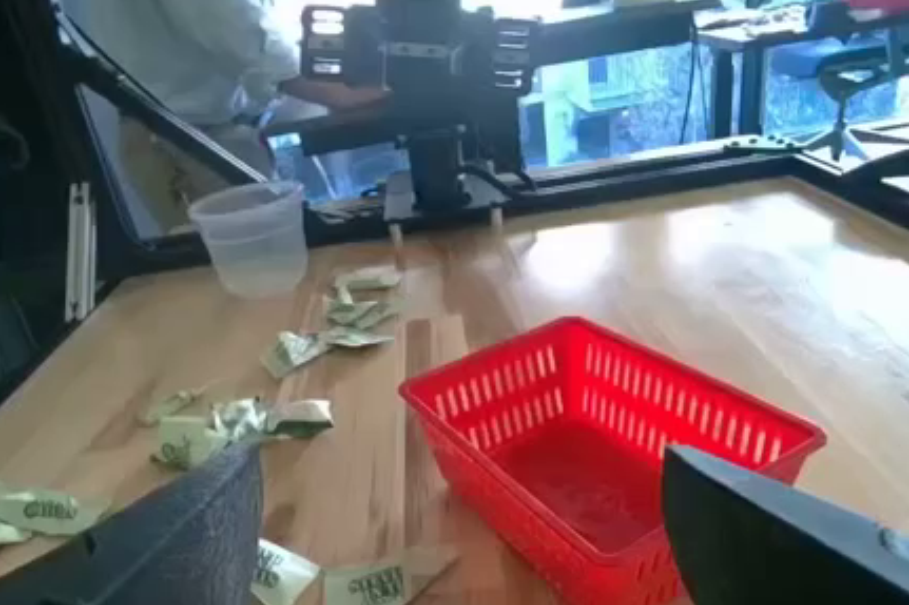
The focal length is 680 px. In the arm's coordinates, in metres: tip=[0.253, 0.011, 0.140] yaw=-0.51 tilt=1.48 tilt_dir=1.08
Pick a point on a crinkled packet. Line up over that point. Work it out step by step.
Crinkled packet: pixel (283, 572)
Spot straight below the gripper: below the picture
Offset right in the picture: about -0.093 m
Offset up in the picture: about 0.146 m
Picture right, in the arm's axes = (cos(yaw), sin(yaw)) = (cos(-0.51), sin(-0.51)) = (0.873, -0.488)
Picture up, in the arm's axes = (-sin(yaw), cos(yaw)) = (0.488, 0.873)
Move = offset right * picture right + offset up * picture up = -0.093 * (0.873, -0.488) + 0.146 * (0.488, 0.873) = (-0.010, 0.173) m
Target = tip + move = (0.253, 0.011) + (-0.010, 0.173) = (0.243, 0.184) m
Length of the move = sqrt((-0.010)^2 + 0.173^2) = 0.173 m
Already lined up (within 0.02 m)? 0.173 >= 0.02, so no
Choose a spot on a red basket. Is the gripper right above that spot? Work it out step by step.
Red basket: pixel (555, 414)
Spot straight below the gripper: below the picture
Offset right in the picture: about 0.049 m
Offset up in the picture: about 0.242 m
Picture right, in the arm's axes = (cos(yaw), sin(yaw)) = (cos(-0.51), sin(-0.51)) = (0.873, -0.488)
Picture up, in the arm's axes = (-sin(yaw), cos(yaw)) = (0.488, 0.873)
Move = offset right * picture right + offset up * picture up = 0.049 * (0.873, -0.488) + 0.242 * (0.488, 0.873) = (0.161, 0.187) m
Target = tip + move = (0.253, 0.011) + (0.161, 0.187) = (0.414, 0.198) m
Length of the move = sqrt(0.161^2 + 0.187^2) = 0.247 m
Lined up (within 0.02 m)? 0.247 >= 0.02, so no
